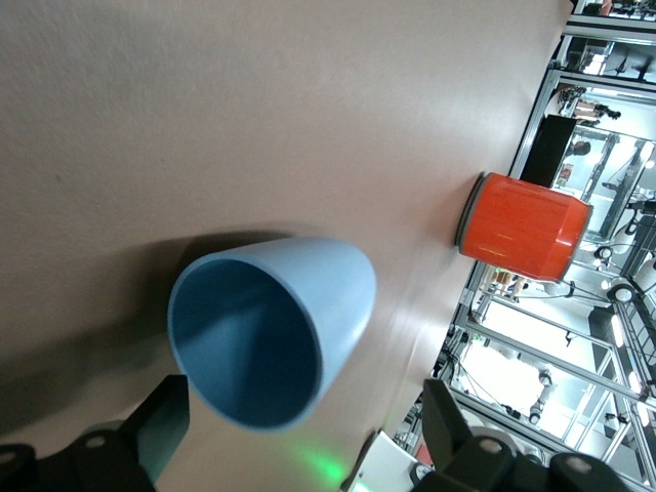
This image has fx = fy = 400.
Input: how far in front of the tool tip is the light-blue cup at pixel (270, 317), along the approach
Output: 5.5 centimetres
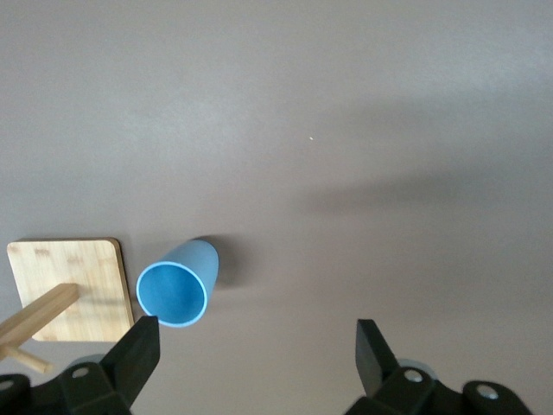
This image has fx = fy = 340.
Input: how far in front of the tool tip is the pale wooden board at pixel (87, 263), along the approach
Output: 29.6 centimetres
